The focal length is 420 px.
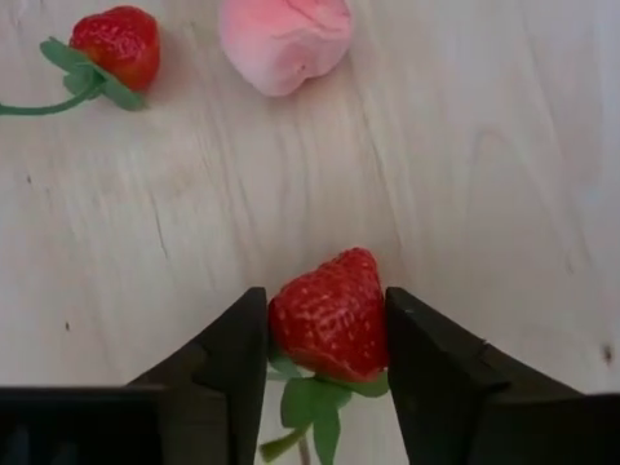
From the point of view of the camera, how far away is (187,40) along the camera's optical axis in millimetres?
118

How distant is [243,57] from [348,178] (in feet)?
0.134

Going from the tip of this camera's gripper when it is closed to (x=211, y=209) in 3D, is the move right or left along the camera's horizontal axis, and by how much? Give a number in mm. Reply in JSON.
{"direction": "left", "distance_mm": 32}

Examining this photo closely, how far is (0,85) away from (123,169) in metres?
0.048

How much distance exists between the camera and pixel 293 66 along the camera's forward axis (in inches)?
3.86

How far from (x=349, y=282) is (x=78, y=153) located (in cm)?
8.8

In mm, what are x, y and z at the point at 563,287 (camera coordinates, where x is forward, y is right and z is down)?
(111, 66, 14)

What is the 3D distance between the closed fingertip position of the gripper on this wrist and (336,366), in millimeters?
22

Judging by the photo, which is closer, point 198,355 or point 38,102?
point 198,355

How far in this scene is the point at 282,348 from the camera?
9.2 cm

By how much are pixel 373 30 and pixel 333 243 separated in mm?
59

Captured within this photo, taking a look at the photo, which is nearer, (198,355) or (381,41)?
(198,355)

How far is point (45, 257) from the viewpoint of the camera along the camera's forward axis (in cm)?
12.1

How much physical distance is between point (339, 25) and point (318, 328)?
0.066 metres

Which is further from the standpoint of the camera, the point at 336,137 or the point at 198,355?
the point at 336,137

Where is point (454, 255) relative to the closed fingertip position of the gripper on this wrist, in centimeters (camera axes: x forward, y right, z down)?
(0.3, 3.4, -1.4)

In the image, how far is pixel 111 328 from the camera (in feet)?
0.391

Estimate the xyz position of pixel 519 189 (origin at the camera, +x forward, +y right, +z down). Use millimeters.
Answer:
(112, 55, -11)

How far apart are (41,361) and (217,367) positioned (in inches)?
3.49

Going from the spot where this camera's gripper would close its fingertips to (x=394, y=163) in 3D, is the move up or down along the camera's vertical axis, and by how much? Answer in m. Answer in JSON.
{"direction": "up", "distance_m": 0.039}

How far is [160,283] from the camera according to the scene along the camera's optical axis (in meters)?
0.118

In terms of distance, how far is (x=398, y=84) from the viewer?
0.114m

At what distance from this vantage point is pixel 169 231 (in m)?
0.118

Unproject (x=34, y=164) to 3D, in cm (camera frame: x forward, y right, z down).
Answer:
(12.1, -8.3, -2.0)

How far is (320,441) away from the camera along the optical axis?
99mm
